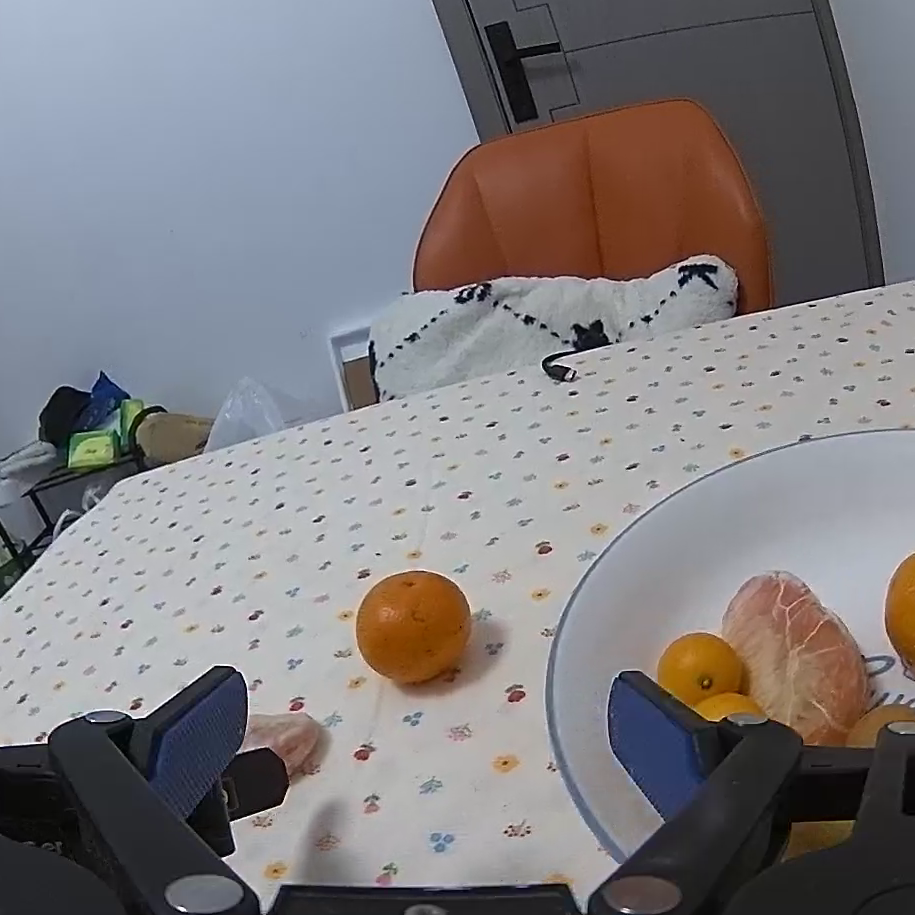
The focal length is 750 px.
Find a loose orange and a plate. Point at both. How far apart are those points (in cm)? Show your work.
Loose orange: pixel (412, 626), depth ≈ 25.7 cm
Plate: pixel (855, 481), depth ≈ 23.8 cm
Gap across the image ≈ 16.7 cm
Depth gap = 25.7 − 23.8 = 1.9 cm
Straight-line distance = √(gap across the image² + depth gap²) = √(16.7² + 1.9²) = 16.8 cm
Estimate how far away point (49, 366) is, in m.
1.921
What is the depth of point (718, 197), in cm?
74.8
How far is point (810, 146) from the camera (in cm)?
141.2
